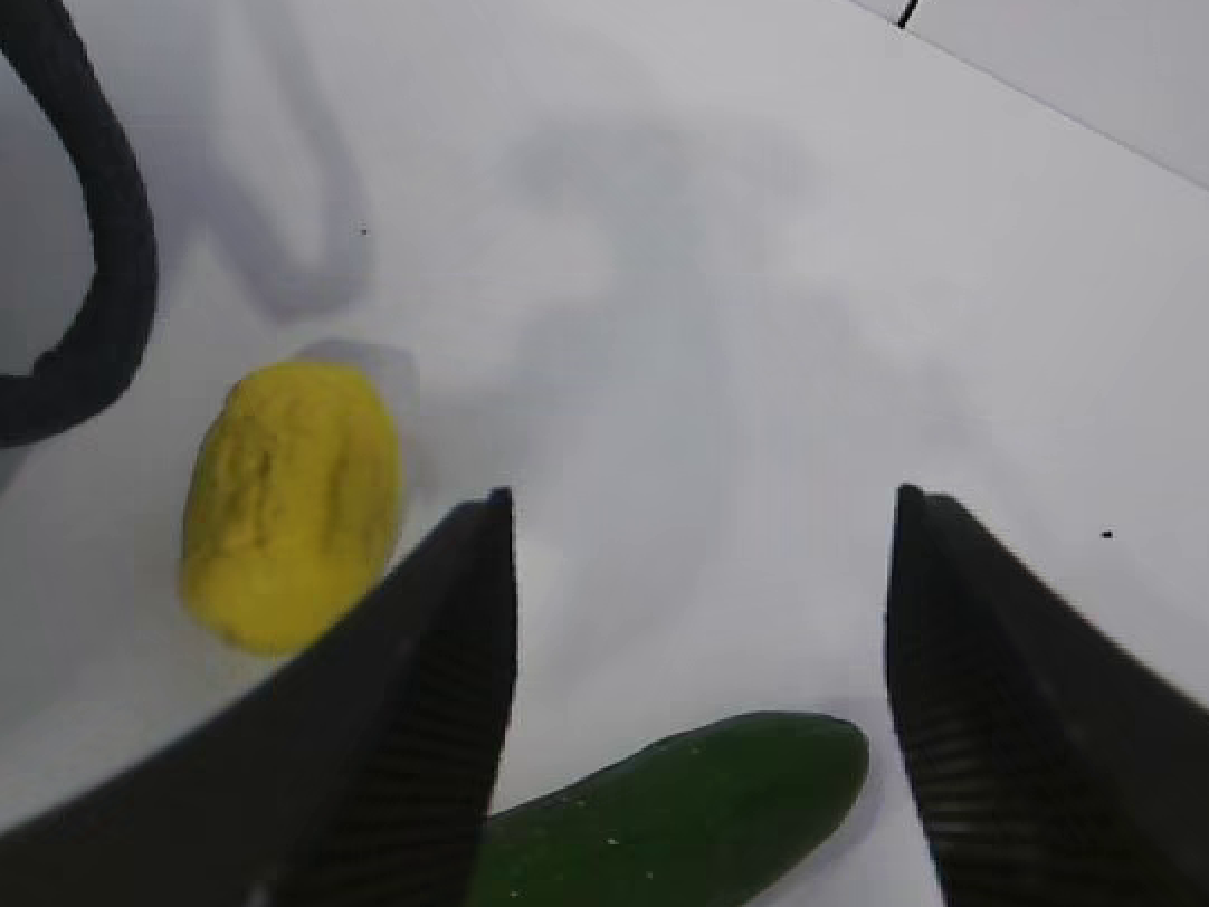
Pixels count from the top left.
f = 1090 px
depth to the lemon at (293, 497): 0.24 metres
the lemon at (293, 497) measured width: 0.05 metres
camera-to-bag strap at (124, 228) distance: 0.19 metres
